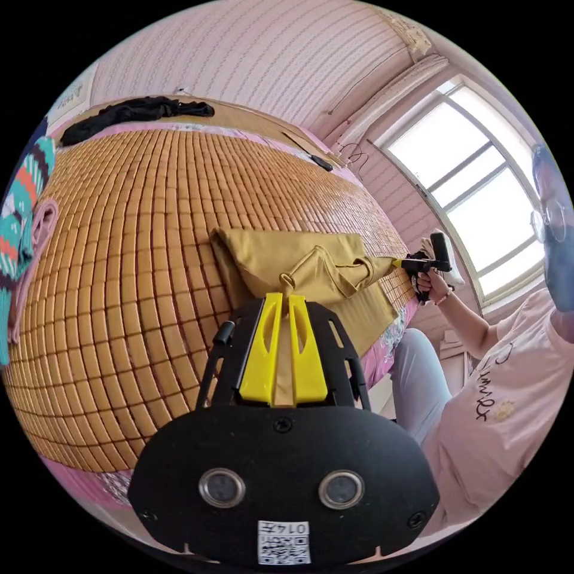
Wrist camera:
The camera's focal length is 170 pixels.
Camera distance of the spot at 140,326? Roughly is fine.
155mm
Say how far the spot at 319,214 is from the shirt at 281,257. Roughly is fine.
277mm
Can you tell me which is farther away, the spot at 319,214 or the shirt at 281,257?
The spot at 319,214
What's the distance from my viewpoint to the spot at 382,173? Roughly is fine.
1404mm
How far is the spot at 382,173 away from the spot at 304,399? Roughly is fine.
2159mm
